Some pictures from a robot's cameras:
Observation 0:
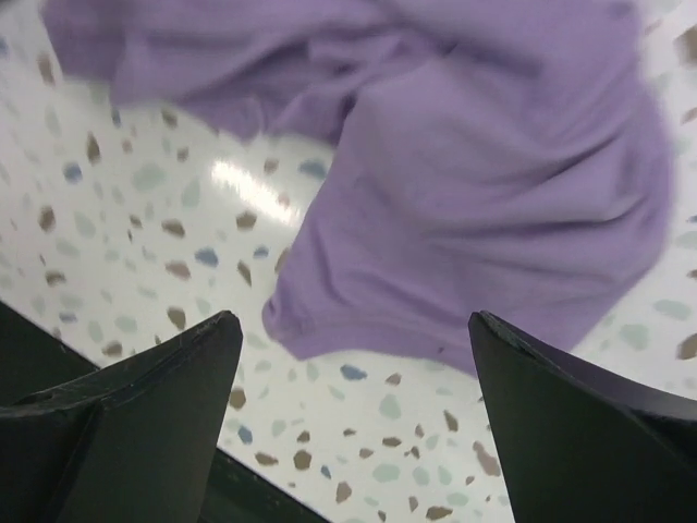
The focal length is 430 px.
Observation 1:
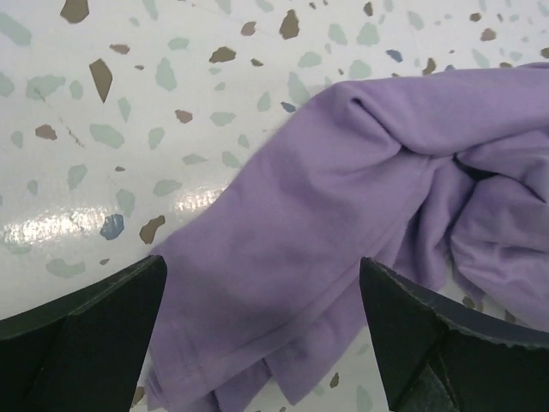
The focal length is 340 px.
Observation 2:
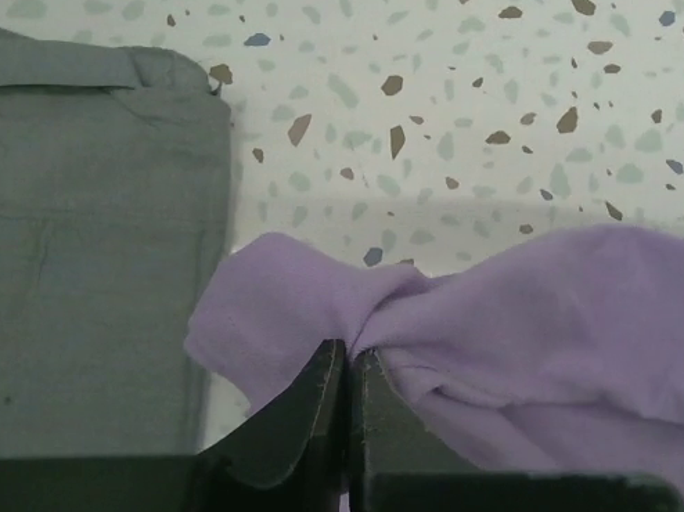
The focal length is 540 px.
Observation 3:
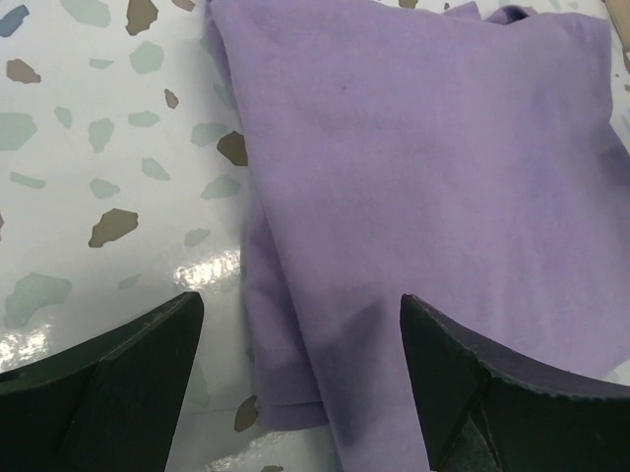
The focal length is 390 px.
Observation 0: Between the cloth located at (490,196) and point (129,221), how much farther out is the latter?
12 cm

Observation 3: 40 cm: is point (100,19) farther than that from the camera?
no

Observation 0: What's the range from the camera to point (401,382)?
30 cm

